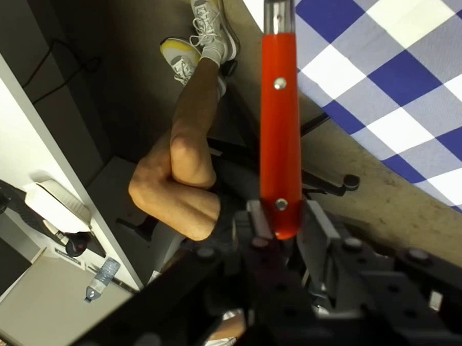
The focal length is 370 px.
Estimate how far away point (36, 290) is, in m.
2.149
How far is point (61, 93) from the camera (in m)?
2.022
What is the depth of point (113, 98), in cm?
209.1
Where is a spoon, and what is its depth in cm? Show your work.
Pixel: (280, 120)
Endpoints: (260, 120), (299, 119)
Span in the image = sqrt((299 - 260)^2 + (120 - 119)^2) = 39 px
True span ≈ 1.7 cm
Distance from the camera = focal length * true span / span in the image = 370 * 1.7 / 39 = 16.1 cm
